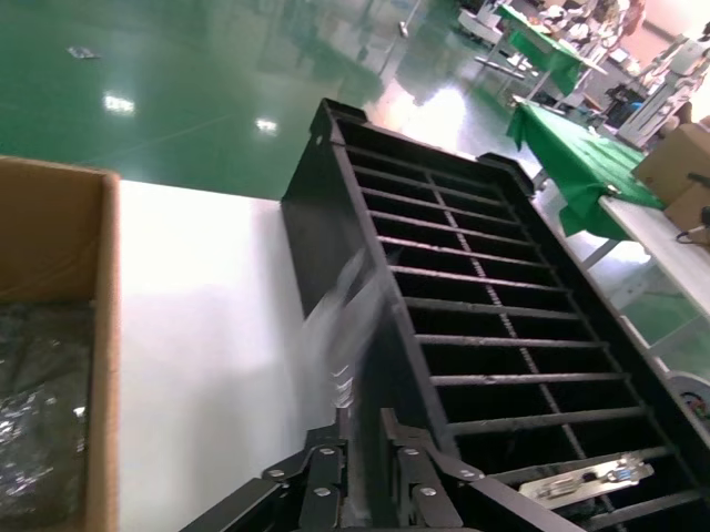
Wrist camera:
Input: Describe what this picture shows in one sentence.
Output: A robot gripper's black jaws are at the bottom of a view of a white table holding an open box and a black slotted rack, with a shiny green floor and cluttered tables behind.
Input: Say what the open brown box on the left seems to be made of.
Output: It seems to be made of cardboard.
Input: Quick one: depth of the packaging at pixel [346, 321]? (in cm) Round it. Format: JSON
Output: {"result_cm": 37}
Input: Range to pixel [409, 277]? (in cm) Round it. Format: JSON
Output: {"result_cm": 42}
